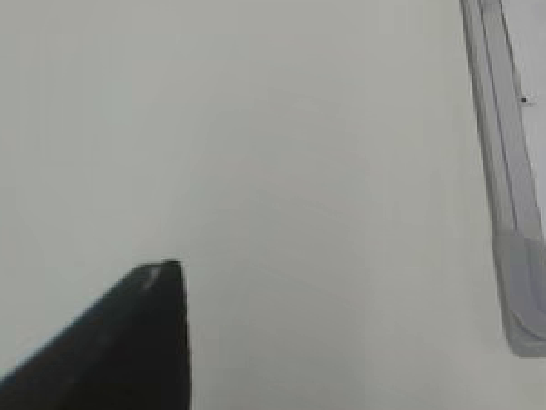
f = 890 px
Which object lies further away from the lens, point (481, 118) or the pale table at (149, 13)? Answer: My answer is the pale table at (149, 13).
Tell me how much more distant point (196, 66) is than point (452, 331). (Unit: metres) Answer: Close to 0.091 m.
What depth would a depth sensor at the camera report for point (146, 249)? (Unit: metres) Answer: Point (146, 249) sits about 0.398 m away.
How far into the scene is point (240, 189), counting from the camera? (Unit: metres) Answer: Around 0.405 m.
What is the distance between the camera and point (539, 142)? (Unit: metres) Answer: Around 0.387 m.
